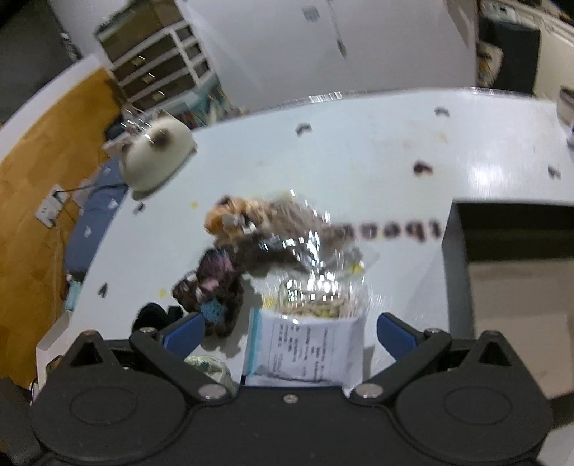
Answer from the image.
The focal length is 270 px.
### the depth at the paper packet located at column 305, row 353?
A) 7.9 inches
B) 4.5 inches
A

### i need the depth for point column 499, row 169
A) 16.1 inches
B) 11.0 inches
B

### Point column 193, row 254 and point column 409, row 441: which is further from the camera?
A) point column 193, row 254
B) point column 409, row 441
A

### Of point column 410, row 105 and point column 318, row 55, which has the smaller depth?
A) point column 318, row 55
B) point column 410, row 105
B

